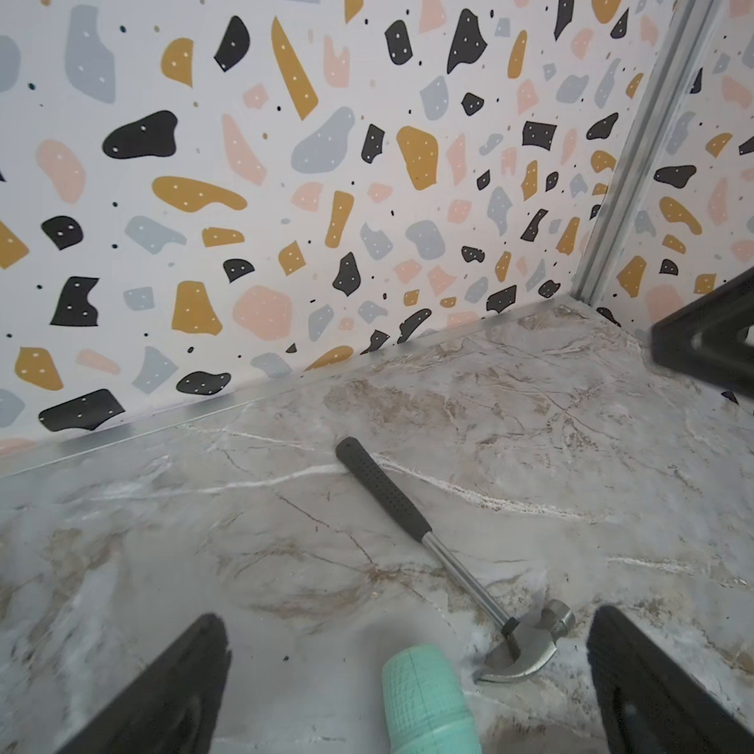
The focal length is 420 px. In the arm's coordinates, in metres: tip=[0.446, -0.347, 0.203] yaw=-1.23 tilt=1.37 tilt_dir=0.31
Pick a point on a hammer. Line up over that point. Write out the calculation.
Hammer: pixel (529, 637)
Spot straight below the gripper: below the image
Gap right in the image ≈ 0.101 m
Gap up in the image ≈ 0.080 m
Image right, in the arm's axes = (cos(yaw), sin(yaw)) = (cos(-1.23), sin(-1.23)) = (0.334, -0.942)
Image up, in the arm's axes = (-sin(yaw), cos(yaw)) = (0.942, 0.334)
Move = gap right × image right + gap up × image up = 0.101 × (0.334, -0.942) + 0.080 × (0.942, 0.334) = (0.109, -0.068) m
Goal = tip + move = (0.446, -0.347) + (0.109, -0.068) = (0.555, -0.415) m
Distance to move = √(0.109² + (-0.068)²) = 0.128 m
Already lined up (within 0.02 m)? 0.128 ≥ 0.02, so no
